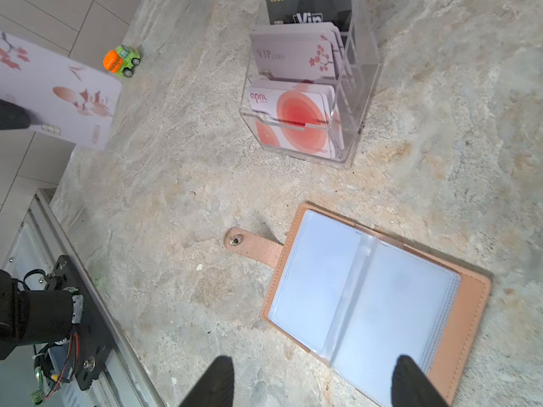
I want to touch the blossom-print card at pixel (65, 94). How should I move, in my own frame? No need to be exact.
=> Move 139 mm to the left, 53 mm up and 120 mm forward.
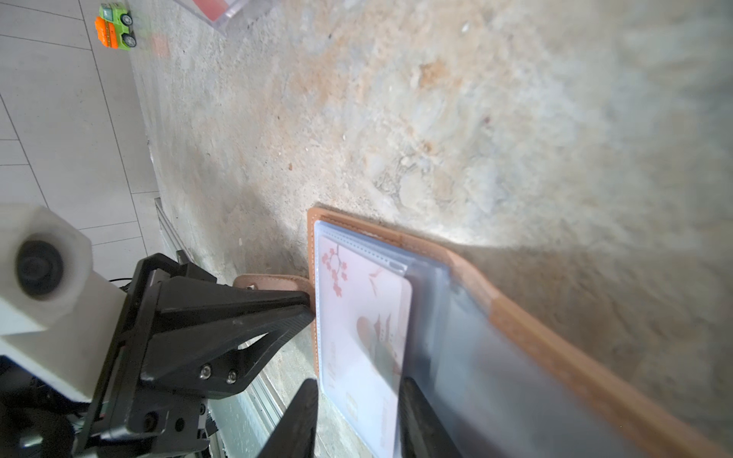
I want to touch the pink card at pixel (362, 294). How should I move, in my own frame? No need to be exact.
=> Move 2 mm to the right, 22 mm up and 24 mm forward.
